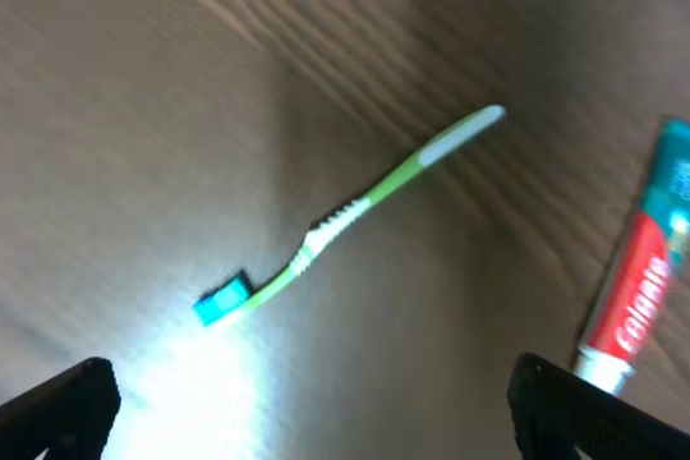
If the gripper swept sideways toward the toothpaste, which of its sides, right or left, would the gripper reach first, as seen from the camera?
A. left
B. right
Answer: A.
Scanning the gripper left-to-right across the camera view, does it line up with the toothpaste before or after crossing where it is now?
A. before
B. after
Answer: B.
